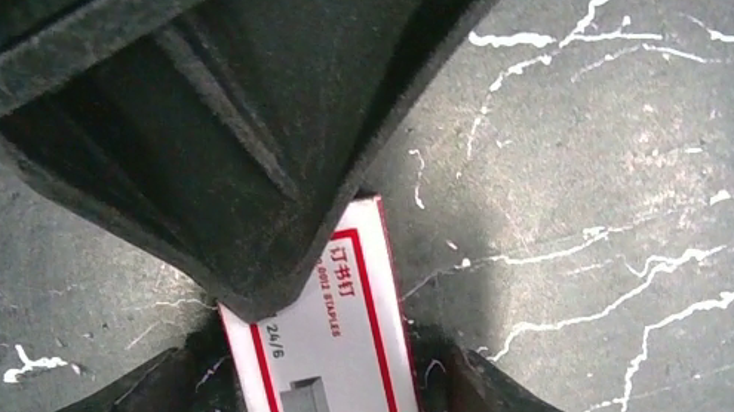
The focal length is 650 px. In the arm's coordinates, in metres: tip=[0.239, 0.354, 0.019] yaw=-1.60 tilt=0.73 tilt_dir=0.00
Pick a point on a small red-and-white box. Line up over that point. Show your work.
Small red-and-white box: at (335, 369)
Spot straight below the gripper: (315, 362)
Error right in the picture ≈ 0.005 m
Error up in the picture ≈ 0.001 m
Picture right, in the arm's axes = (cos(yaw), sin(yaw)) = (cos(-1.60), sin(-1.60)) = (-0.029, -1.000)
Picture up, in the arm's axes = (-sin(yaw), cos(yaw)) = (1.000, -0.029)
Move = error right × picture right + error up × picture up = 0.005 × (-0.029, -1.000) + 0.001 × (1.000, -0.029) = (0.001, -0.005) m
Target = tip + move = (0.239, 0.354) + (0.001, -0.005) = (0.240, 0.349) m
Distance to move = √(0.001² + (-0.005)²) = 0.005 m
Lined up before the move (within 0.02 m)? 0.005 < 0.02, so yes
